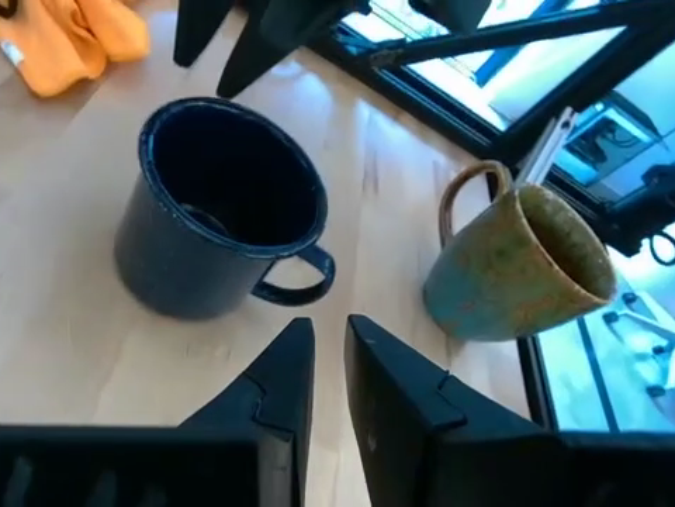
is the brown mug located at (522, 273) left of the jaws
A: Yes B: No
B
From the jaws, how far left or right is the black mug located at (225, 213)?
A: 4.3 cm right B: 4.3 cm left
B
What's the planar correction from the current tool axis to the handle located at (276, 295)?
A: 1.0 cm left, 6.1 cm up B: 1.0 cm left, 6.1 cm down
B
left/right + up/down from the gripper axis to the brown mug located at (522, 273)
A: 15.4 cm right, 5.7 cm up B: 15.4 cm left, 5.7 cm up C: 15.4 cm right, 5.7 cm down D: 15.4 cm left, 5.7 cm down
C
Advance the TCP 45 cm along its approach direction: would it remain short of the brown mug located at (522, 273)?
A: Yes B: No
B
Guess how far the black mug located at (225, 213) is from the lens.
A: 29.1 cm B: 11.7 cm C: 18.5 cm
A
